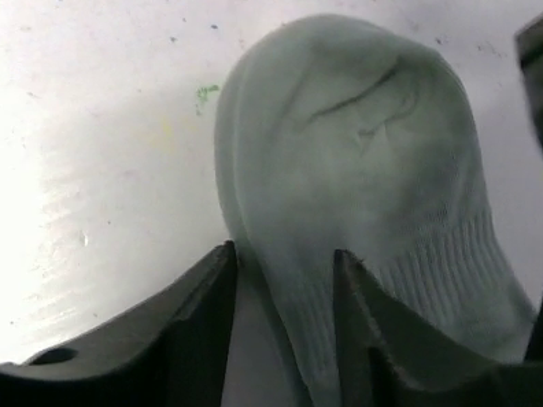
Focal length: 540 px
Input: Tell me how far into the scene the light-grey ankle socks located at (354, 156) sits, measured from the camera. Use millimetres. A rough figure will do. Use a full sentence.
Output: In camera coordinates, the light-grey ankle socks located at (354, 156) has a depth of 164 mm.
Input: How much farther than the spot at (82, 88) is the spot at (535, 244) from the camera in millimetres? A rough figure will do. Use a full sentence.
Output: The depth of the spot at (535, 244) exceeds that of the spot at (82, 88) by 33 mm.
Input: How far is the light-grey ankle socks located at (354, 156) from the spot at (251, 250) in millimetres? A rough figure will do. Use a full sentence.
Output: The spot at (251, 250) lies at a distance from the light-grey ankle socks located at (354, 156) of about 42 mm.
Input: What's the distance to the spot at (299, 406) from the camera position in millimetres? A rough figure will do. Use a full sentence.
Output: The spot at (299, 406) is at a depth of 157 mm.
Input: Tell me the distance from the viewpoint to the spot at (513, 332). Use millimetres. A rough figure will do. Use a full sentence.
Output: The z-distance from the camera to the spot at (513, 332) is 167 mm.
